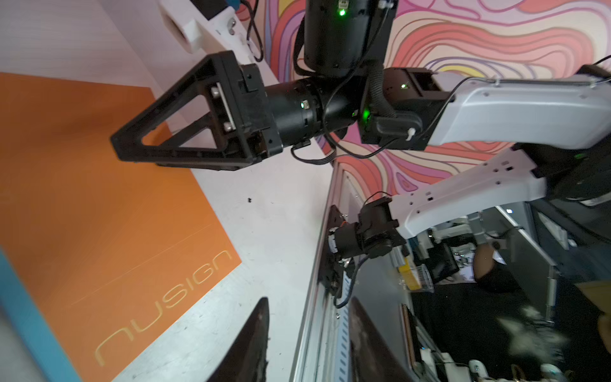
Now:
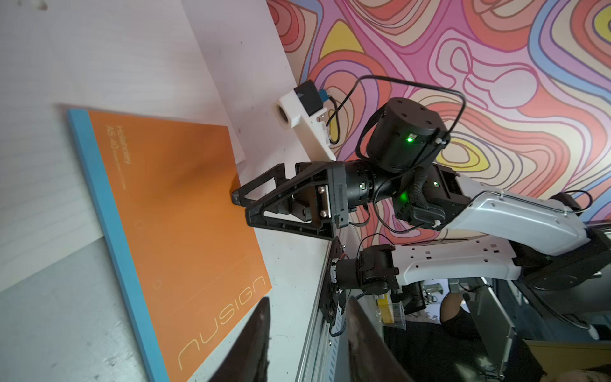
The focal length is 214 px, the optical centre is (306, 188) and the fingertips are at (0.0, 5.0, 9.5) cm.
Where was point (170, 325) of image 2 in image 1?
[77, 315]
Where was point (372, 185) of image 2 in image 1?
[318, 103]
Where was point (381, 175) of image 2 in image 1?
[329, 88]
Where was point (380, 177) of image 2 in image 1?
[329, 92]
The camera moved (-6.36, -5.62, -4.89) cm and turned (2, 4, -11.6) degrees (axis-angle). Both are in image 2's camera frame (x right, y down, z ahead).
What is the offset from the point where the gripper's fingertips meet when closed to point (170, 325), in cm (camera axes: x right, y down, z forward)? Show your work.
Same point in image 1: (77, 315)
Lens distortion: small
With the camera's turn undone = (77, 315) rotated by (-2, -4, 11.6) degrees = (12, 281)
Parallax in x = 12 - 170 = -158 px
Pixels from centre = 12 - 306 = -294 px
Depth = (focal length · move right - pixels from centre · move ahead) / parallax = (214 · (-6.36) - (-294) · (-4.89)) / (-158) = (-1361.04 - 1437.66) / (-158) = -2798.7 / (-158) = 17.7 cm
Right of the camera ≈ -11.4 cm
Down from the camera ≈ 10.7 cm
From the fingertips = (right, down, depth) - fingertips = (-11.4, 10.7, 17.7) - (0.0, 5.0, 9.5) = (-11.4, 5.7, 8.2) cm
Between the fingers? no
